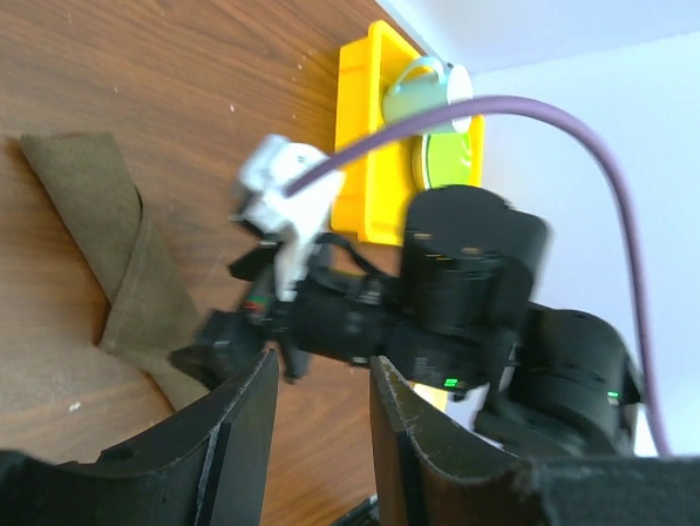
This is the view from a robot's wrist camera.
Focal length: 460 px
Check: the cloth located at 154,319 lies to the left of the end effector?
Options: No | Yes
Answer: Yes
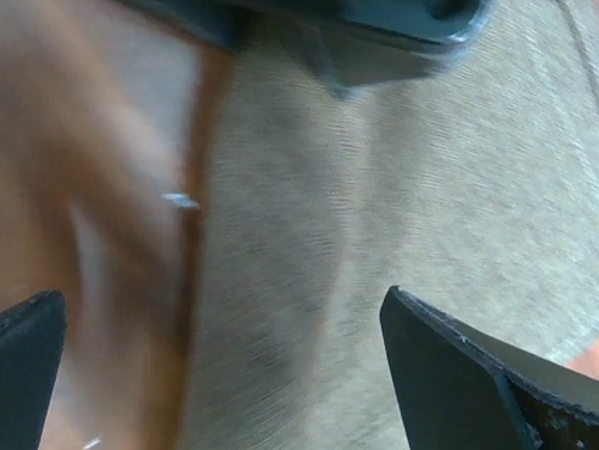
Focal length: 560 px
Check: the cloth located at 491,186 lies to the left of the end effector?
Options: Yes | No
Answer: No
